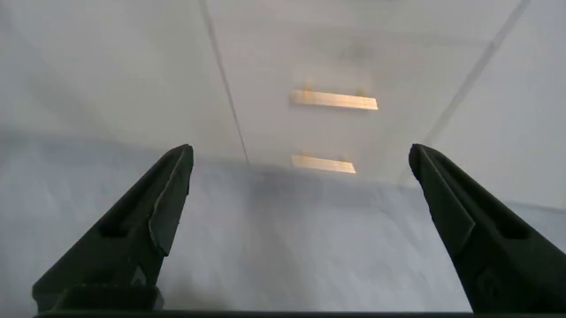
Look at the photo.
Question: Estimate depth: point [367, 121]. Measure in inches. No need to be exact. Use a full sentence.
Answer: The camera sees point [367, 121] at a depth of 23 inches.

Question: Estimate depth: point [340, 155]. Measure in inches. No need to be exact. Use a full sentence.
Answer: The camera sees point [340, 155] at a depth of 28 inches.

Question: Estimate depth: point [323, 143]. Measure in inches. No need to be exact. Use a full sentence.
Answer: The camera sees point [323, 143] at a depth of 27 inches.

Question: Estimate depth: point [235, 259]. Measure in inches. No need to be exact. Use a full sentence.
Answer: The camera sees point [235, 259] at a depth of 32 inches.

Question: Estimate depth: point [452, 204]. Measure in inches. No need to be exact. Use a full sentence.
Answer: The camera sees point [452, 204] at a depth of 4 inches.

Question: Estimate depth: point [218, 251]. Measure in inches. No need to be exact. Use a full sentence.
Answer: The camera sees point [218, 251] at a depth of 32 inches.

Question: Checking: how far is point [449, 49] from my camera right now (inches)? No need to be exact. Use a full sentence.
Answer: From where the picture was taken, point [449, 49] is about 16 inches away.

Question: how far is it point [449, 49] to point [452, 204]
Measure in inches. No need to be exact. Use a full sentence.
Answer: From point [449, 49] to point [452, 204] it is 16 inches.

